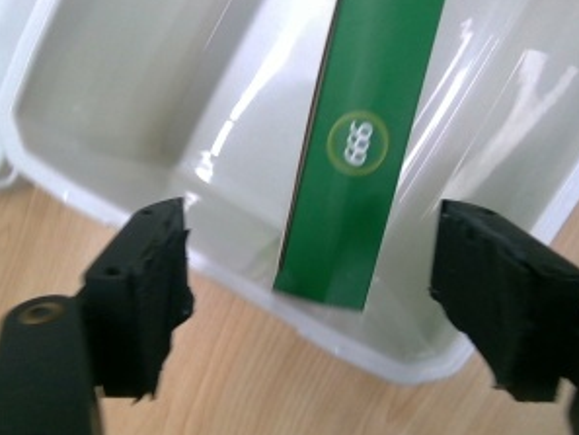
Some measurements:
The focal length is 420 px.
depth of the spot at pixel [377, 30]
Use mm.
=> The depth is 125 mm.
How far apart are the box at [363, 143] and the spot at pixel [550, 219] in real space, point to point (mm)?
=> Approximately 64 mm.
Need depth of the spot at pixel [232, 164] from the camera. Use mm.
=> Around 261 mm.
